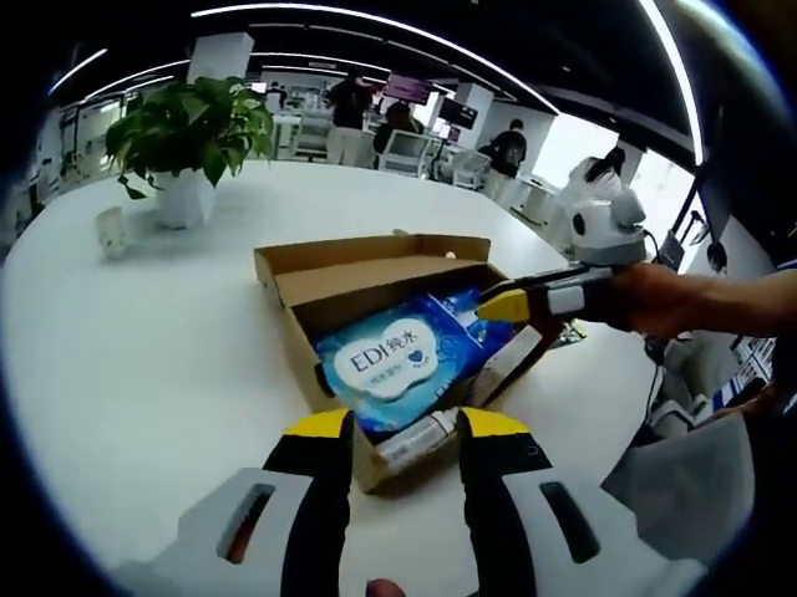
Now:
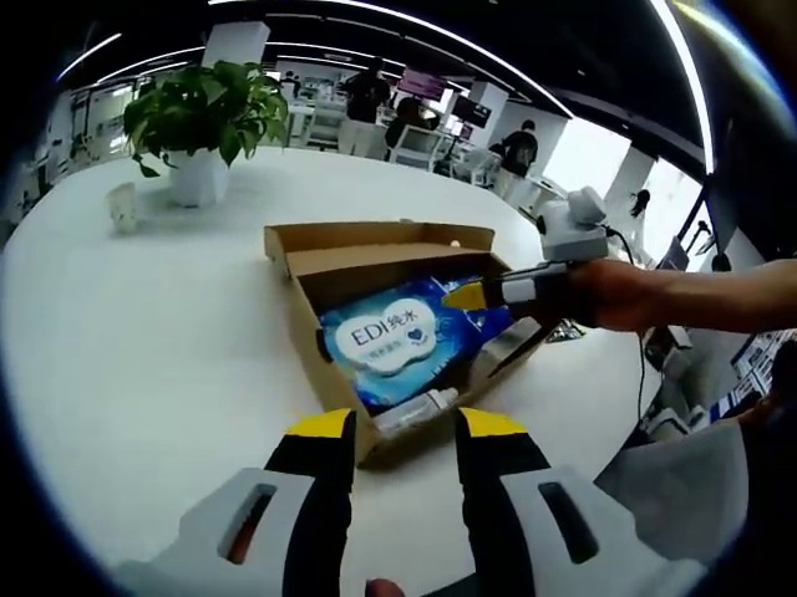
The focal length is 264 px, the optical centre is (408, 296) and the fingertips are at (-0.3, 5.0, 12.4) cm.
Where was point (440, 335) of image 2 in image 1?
[441, 354]
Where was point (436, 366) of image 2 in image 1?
[439, 387]
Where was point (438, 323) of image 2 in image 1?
[439, 342]
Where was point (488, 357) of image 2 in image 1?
[491, 374]
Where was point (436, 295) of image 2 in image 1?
[434, 313]
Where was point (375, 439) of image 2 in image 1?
[381, 472]
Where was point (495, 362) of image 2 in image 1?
[498, 379]
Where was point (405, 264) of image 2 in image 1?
[403, 283]
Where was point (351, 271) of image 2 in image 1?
[346, 295]
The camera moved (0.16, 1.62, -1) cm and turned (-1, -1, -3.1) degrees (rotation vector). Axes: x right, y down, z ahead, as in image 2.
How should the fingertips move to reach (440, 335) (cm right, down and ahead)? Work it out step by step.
In image 1: (441, 354)
Lens distortion: too large to triangulate
Depth by eye ≈ 27.5 cm
Right of the camera = (x − centre x) × depth / focal length = (440 − 408) × 27.5 / 264 = 3.3 cm
Down from the camera = (y − centre y) × depth / focal length = (335 − 296) × 27.5 / 264 = 4.1 cm
Offset = (right, down, depth) − fingertips = (3.3, 4.1, 27.5) − (-0.3, 5.0, 12.4) = (3.6, -0.9, 15.1) cm
If I closed now, would that point be between the fingertips? no
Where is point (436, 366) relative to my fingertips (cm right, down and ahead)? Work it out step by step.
In image 1: (439, 387)
Lens distortion: too large to triangulate
Depth by eye ≈ 24.9 cm
Right of the camera ≈ 2.7 cm
Down from the camera ≈ 6.8 cm
Offset = (right, down, depth) − fingertips = (2.7, 6.8, 24.9) − (-0.3, 5.0, 12.4) = (3.0, 1.8, 12.5) cm
If I closed now, would that point be between the fingertips? no
